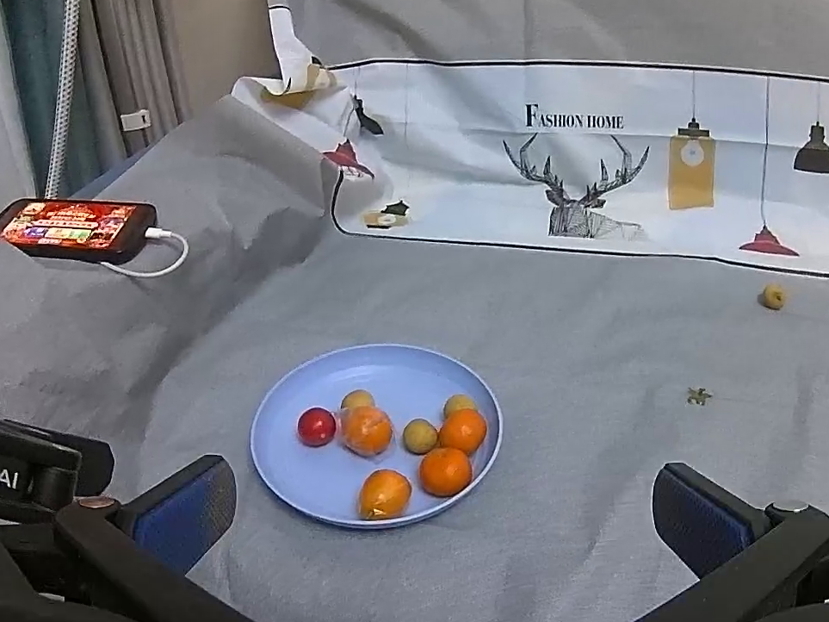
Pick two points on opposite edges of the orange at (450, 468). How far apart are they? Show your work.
Actual size ~ 3.9 cm
Edge pixels: (421, 483), (468, 460)
Apparent size = sqrt((468 - 421)**2 + (483 - 460)**2) = 52 px
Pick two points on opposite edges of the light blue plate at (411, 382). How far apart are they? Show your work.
Actual size ~ 19.8 cm
Edge pixels: (250, 436), (500, 436)
Apparent size = 500 - 250 = 250 px
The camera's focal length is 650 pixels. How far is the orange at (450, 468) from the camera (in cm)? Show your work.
Distance from the camera = focal length * actual size / apparent size = 650 * 3.9 / 52 = 48.8 cm
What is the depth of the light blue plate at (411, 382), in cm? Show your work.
Distance from the camera = focal length * actual size / apparent size = 650 * 19.8 / 250 = 51.5 cm
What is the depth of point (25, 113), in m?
0.94
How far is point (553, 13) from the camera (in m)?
0.74
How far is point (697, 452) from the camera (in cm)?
47.9
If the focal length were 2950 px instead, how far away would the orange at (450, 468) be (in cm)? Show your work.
Distance from the camera = focal length * actual size / apparent size = 2950 * 3.9 / 52 = 221.2 cm
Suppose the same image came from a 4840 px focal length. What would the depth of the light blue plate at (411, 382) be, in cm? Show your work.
Distance from the camera = focal length * actual size / apparent size = 4840 * 19.8 / 250 = 383.3 cm
